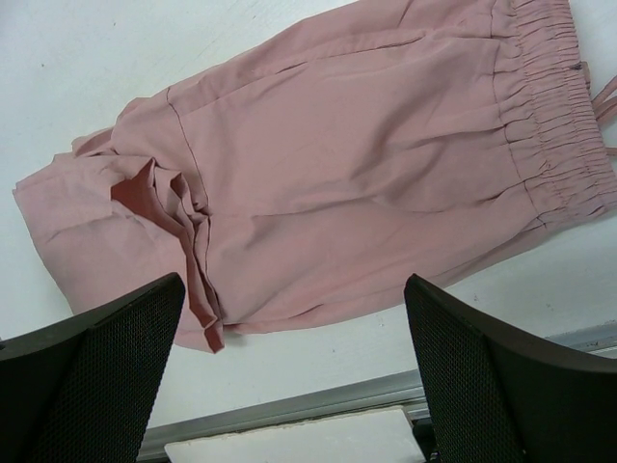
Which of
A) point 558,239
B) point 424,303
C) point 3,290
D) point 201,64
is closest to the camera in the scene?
point 424,303

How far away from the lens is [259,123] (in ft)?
1.132

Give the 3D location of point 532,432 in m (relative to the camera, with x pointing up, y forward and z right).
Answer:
(-0.034, 0.066, 0.039)

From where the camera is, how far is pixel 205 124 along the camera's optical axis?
14.58 inches

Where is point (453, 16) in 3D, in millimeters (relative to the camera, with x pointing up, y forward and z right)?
(160, 271, 105)

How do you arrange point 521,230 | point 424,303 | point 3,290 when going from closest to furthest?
point 424,303 < point 521,230 < point 3,290

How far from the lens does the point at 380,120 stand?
0.895 ft

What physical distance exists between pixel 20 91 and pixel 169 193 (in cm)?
35.0

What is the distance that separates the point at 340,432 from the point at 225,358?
16.9 cm

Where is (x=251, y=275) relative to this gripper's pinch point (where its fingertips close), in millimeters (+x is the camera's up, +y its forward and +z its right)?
(-24, 258, -56)

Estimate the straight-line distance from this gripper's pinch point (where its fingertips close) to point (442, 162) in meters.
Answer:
0.182

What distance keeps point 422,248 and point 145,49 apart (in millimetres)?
372

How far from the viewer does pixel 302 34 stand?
1.014ft

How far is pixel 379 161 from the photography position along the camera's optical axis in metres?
0.286

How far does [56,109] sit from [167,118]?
249mm

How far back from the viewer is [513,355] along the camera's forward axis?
7.3 cm

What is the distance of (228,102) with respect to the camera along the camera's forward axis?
355 millimetres

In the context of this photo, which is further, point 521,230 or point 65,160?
point 65,160

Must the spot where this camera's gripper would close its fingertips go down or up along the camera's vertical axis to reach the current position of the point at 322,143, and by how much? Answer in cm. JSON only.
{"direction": "up", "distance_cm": 9.2}

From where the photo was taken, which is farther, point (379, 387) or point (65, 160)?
point (65, 160)

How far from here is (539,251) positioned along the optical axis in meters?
0.297

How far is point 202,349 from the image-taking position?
43.2cm

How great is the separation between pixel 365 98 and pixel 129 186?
0.260 meters

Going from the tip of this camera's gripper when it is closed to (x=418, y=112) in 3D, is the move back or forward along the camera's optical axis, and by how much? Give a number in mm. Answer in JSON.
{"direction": "forward", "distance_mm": 116}

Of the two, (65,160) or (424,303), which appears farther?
(65,160)

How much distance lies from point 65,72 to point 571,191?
579 mm

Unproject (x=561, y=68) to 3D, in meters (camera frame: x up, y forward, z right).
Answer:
(0.106, 0.233, 0.158)
